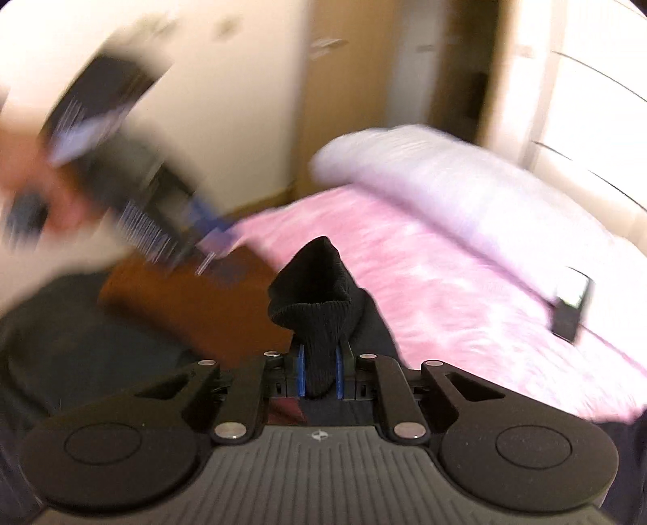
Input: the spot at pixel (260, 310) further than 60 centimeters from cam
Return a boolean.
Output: False
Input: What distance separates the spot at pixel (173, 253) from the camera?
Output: 0.174 meters.
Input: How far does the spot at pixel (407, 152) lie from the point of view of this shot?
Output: 0.699 meters.
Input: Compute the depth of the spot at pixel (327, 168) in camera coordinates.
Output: 0.818 meters.
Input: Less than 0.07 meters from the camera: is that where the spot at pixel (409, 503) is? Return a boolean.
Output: True
